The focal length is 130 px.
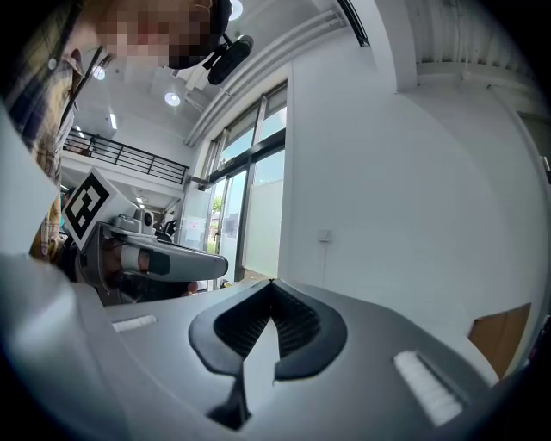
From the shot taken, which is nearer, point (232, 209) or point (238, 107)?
point (232, 209)

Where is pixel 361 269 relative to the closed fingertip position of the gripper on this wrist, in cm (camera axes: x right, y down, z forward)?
(55.0, 27.3, 58.3)

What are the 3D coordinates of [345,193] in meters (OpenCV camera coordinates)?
(0.508, -0.162, 0.843)

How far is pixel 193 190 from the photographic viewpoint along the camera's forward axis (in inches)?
108.61

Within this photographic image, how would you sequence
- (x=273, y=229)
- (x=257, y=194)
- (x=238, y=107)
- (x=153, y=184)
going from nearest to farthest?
(x=273, y=229), (x=257, y=194), (x=238, y=107), (x=153, y=184)

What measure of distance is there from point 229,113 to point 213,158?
135.3 cm

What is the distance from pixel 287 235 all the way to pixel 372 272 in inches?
26.35

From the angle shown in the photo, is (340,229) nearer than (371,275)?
No

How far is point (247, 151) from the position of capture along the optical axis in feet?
7.157

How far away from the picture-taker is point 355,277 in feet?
2.285

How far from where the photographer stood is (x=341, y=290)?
73.1 cm

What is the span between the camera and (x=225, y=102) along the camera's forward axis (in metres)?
2.809

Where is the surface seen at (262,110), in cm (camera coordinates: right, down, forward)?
(-23.1, -220.4, 228.6)

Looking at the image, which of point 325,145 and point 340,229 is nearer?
point 340,229

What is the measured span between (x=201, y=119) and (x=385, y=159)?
474.6 cm

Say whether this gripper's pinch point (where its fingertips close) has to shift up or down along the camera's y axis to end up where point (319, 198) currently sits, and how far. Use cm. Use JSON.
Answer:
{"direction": "up", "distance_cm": 19.0}

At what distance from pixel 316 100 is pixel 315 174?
0.956m

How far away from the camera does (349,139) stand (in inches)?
34.11

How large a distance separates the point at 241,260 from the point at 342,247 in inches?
58.86

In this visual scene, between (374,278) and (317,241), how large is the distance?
1.480 feet

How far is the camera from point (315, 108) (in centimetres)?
111.9

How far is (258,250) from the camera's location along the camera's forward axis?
1.740 meters

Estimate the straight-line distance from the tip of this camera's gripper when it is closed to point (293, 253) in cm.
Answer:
95.8

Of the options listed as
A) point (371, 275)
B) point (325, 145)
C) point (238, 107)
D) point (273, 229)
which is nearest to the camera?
point (371, 275)

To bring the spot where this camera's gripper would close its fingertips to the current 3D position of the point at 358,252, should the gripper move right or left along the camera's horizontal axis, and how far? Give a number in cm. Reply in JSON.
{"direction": "right", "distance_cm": 54.2}

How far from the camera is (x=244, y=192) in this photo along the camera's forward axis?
2.058 meters

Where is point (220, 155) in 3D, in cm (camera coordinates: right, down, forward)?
(-144.6, -168.3, 328.1)
